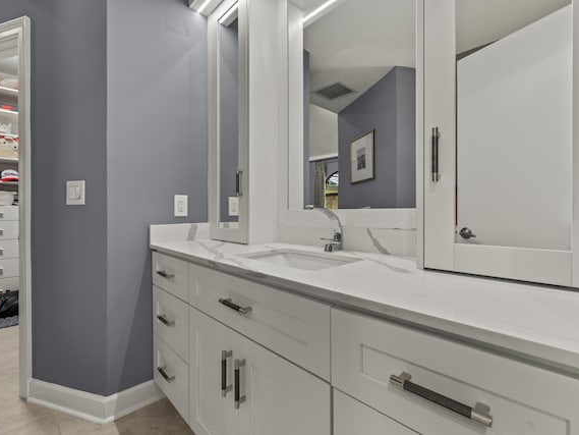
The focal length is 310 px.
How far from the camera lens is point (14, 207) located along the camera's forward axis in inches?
121

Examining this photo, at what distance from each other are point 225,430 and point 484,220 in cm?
106

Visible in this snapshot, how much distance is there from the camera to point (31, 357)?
5.53 ft

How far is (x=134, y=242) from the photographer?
163 centimetres

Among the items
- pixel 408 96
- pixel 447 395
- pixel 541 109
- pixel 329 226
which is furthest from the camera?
pixel 329 226

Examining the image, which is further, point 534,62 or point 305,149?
point 305,149

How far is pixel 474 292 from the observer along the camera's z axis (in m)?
0.68

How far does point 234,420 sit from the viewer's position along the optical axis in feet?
3.38

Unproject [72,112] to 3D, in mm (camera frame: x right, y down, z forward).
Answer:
(-1115, -539, 1584)

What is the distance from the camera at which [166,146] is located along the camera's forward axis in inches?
69.5

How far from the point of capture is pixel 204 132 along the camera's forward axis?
1.96m

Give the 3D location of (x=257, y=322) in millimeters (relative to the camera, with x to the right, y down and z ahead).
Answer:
(-93, 307, 917)

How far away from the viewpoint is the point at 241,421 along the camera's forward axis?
3.27 ft

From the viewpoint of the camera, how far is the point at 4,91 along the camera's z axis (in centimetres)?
311

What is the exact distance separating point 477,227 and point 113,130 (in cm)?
161

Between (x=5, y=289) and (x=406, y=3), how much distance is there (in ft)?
13.2

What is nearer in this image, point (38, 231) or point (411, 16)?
point (411, 16)

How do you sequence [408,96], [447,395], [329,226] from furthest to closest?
[329,226] > [408,96] > [447,395]

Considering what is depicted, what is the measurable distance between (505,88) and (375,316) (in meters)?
0.68

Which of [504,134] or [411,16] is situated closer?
[504,134]

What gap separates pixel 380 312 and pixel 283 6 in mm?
1730

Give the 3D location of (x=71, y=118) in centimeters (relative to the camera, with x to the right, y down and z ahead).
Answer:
(-112, -51, 158)

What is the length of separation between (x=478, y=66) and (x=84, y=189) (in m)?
1.72
